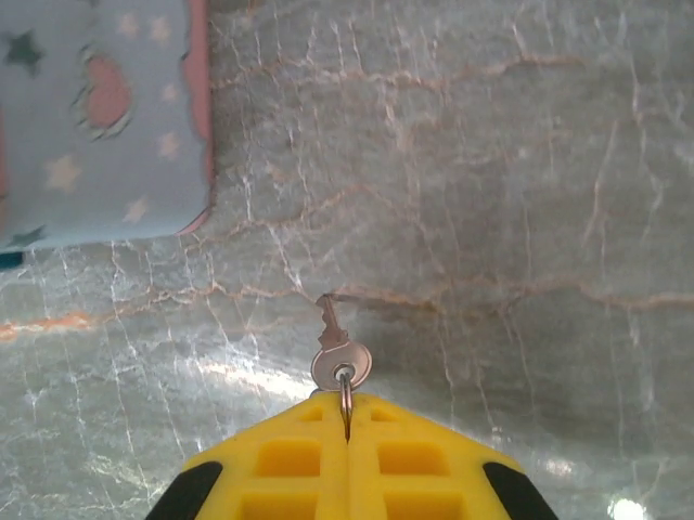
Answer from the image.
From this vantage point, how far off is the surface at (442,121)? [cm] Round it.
The depth is 10 cm.
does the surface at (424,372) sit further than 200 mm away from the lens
no
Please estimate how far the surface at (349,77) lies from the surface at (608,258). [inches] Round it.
The distance is about 3 in.
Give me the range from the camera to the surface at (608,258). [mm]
Depth: 96 mm.
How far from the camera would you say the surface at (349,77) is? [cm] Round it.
The depth is 11 cm.
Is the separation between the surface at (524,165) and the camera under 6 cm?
no
